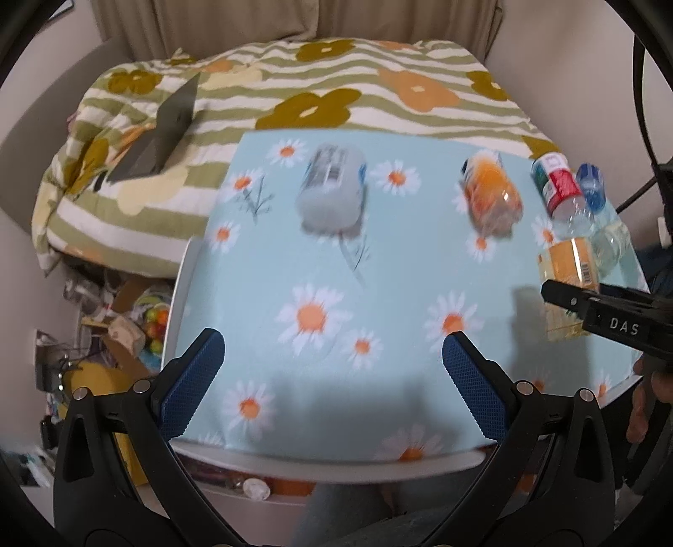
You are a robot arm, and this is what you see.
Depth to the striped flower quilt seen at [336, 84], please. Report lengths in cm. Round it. 69
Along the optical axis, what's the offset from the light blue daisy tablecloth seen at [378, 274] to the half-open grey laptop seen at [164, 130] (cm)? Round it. 26
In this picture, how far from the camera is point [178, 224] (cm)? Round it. 55
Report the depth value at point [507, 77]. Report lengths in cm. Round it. 85
